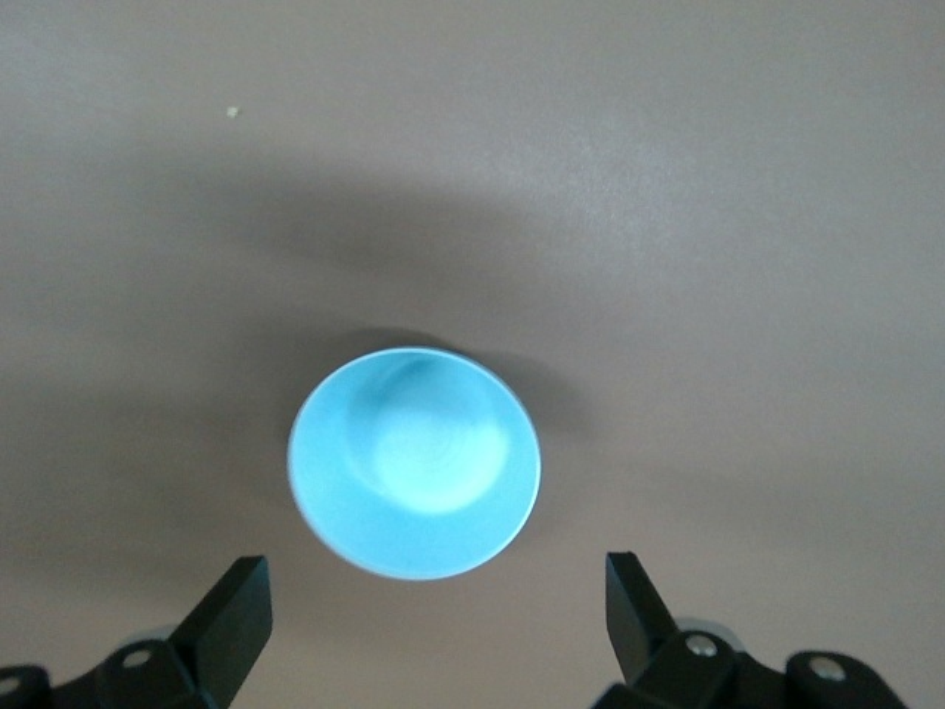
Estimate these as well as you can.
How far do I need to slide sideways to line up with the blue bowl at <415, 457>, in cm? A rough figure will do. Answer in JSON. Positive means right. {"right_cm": -2}
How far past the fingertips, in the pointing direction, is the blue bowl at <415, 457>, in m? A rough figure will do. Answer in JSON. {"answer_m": 0.15}
